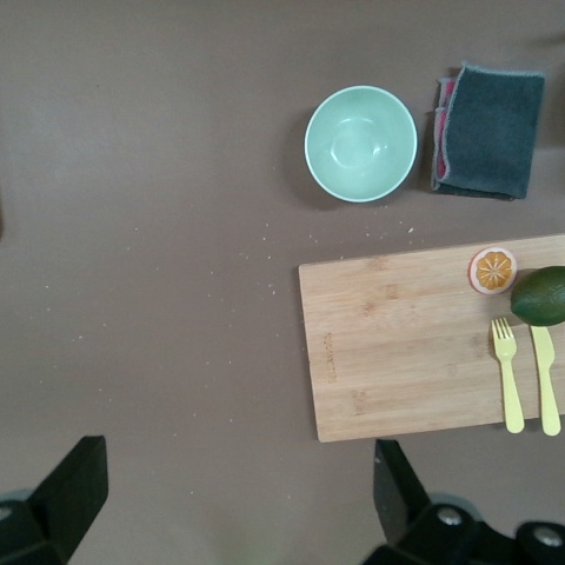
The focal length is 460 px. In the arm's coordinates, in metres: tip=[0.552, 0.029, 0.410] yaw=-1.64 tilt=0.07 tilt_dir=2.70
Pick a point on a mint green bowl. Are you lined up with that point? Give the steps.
Mint green bowl: pixel (361, 140)
Where the gripper would land: (270, 274)
Gap right in the picture ≈ 0.107 m
Gap up in the picture ≈ 0.156 m
Picture right, in the arm's axes = (cos(yaw), sin(yaw)) = (cos(-1.64), sin(-1.64)) = (-0.069, -0.998)
Picture up, in the arm's axes = (-sin(yaw), cos(yaw)) = (0.998, -0.069)
Move = gap right × picture right + gap up × picture up = 0.107 × (-0.069, -0.998) + 0.156 × (0.998, -0.069) = (0.148, -0.118) m
Target = tip + move = (0.552, 0.029) + (0.148, -0.118) = (0.700, -0.089) m
Length of the move = √(0.148² + (-0.118)²) = 0.189 m
Lined up (within 0.02 m)? 0.189 ≥ 0.02, so no
